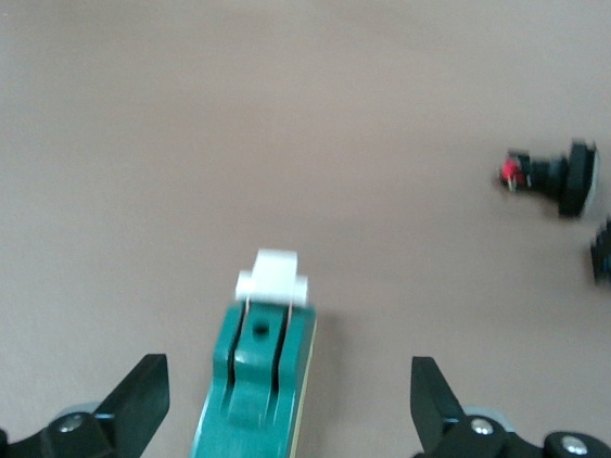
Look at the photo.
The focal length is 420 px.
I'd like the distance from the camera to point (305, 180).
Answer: about 338 mm
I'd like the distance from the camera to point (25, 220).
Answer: about 323 mm
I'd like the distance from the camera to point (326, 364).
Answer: about 245 mm
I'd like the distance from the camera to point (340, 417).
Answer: about 226 mm
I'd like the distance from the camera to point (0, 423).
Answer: about 232 mm
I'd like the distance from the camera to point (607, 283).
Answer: about 267 mm
